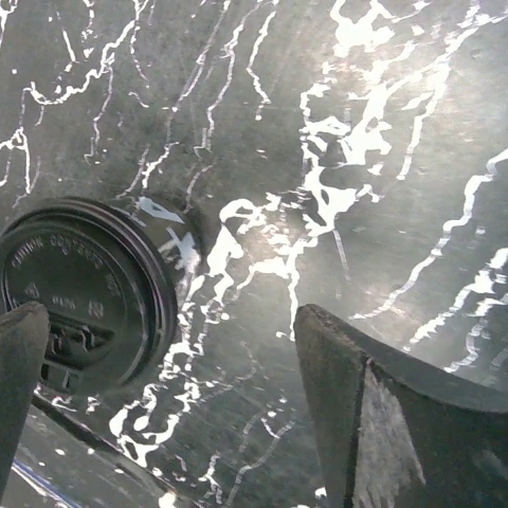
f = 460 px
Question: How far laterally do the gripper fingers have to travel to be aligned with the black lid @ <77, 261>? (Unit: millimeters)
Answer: Left 37 mm

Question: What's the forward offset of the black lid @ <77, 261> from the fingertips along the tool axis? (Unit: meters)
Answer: 0.034 m

